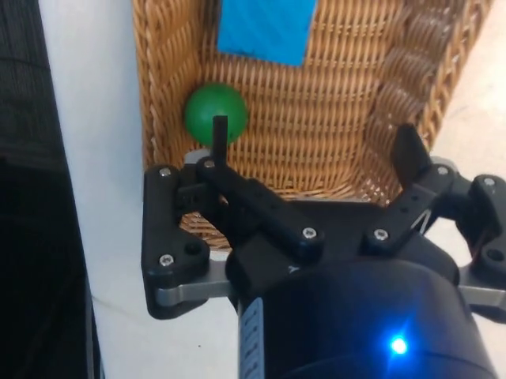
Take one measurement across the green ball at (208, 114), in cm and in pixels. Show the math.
Physical size: about 4.3 cm
Edge pixels: (184, 114), (247, 114)
Size in pixels = 247 - 184 = 63 px
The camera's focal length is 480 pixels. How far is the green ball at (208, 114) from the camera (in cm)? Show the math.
Depth = focal length * physical size / size in pixels = 480 * 4.3 / 63 = 32.8 cm
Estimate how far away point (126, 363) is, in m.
0.606
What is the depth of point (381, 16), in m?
0.308
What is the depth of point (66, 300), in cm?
106.7
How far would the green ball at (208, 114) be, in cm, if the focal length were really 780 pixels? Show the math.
Depth = focal length * physical size / size in pixels = 780 * 4.3 / 63 = 53.2 cm
